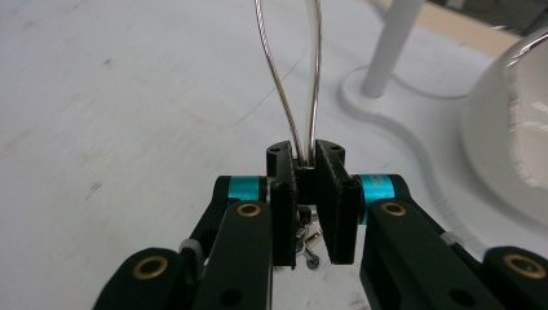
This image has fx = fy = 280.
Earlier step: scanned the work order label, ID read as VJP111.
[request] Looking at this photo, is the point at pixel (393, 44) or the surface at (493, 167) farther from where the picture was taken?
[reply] point at pixel (393, 44)
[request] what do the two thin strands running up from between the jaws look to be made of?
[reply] They look like shiny metal, probably wire.
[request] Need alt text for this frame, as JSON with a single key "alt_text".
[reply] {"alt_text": "Wrist-camera view of a black gripper with teal bands over a scuffed white surface, with thin metal wires between its jaws and white objects at right."}
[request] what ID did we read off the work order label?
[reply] VJP111
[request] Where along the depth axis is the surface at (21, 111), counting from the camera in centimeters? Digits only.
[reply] 26.4
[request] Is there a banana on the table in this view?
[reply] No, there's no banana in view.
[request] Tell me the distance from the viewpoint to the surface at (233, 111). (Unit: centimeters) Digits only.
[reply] 26.2
